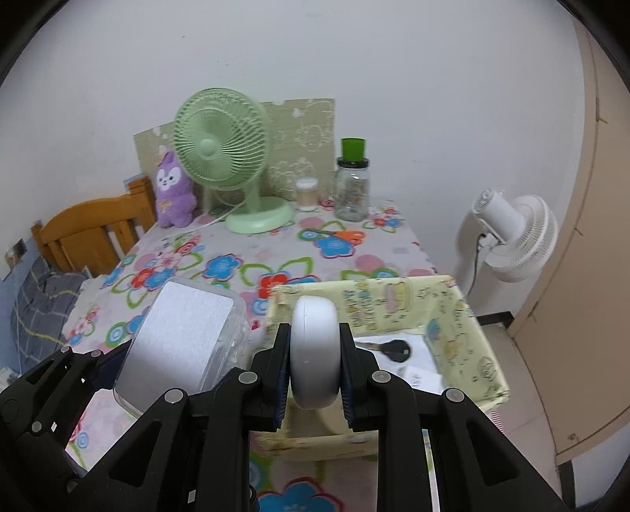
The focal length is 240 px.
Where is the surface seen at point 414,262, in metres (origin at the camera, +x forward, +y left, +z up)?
(0.422, -0.186, 0.014)

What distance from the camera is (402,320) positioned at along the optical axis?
26.6cm

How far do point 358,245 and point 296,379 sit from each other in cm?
40.2

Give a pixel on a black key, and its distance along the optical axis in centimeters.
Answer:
(395, 350), 26.7 centimeters

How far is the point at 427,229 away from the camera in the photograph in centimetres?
72.9

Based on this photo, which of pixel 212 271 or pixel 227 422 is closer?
pixel 227 422

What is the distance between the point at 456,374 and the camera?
0.658 ft

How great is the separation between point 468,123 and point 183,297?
784 mm

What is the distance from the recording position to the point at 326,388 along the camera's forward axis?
0.292ft

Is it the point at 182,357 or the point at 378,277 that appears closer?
the point at 182,357

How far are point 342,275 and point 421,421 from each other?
1.124 ft

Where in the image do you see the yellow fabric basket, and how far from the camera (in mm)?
(465, 335), 197 mm

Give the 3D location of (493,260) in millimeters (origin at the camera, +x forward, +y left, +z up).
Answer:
(572, -532, 29)

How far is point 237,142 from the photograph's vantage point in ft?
1.198

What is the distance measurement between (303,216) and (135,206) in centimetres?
54.8

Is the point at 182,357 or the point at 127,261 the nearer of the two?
the point at 182,357

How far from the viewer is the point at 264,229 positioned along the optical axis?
20.80 inches

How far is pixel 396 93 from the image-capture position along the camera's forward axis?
477 millimetres

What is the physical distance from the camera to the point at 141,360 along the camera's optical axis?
0.097m
